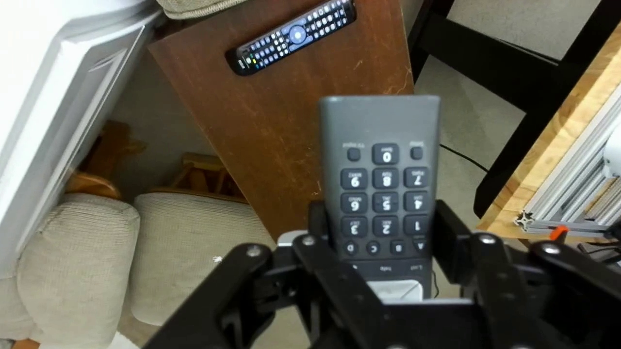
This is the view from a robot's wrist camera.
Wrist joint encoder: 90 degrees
<question>Width across the remote at (380, 121), please. Give it in millimetres.</question>
<answer>46</answer>
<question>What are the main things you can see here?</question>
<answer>Gripper, grey keypad device, black remote, wooden table, beige cushions, white panelled furniture</answer>
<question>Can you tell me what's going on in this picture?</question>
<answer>A black gripper is holding a grey device with a number keypad above a room with wooden furniture and cushioned seating.</answer>
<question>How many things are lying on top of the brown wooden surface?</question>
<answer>There is one thing lying on it.</answer>
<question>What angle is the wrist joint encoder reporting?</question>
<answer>90 degrees</answer>
<question>Could you estimate how far the remote at (380, 121) is from the camera (millimetres)?</question>
<answer>137</answer>
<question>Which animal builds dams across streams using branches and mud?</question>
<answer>Beavers build dams out of branches and mud.</answer>
